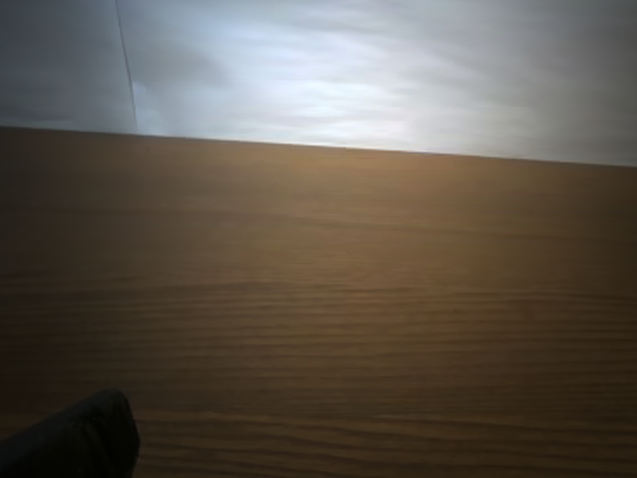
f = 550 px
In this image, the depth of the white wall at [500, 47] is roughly 22 inches.
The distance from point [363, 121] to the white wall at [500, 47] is 7 inches.
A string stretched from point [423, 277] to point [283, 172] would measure 9 inches.
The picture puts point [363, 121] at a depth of 24 inches.
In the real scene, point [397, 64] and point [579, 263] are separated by 11 inches, point to point.
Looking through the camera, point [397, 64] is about 23 inches away.
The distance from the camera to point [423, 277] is 17 inches.
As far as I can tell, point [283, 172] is 23 inches from the camera.
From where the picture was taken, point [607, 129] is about 23 inches away.
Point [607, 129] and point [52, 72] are 24 inches apart.
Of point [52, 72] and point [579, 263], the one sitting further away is point [52, 72].
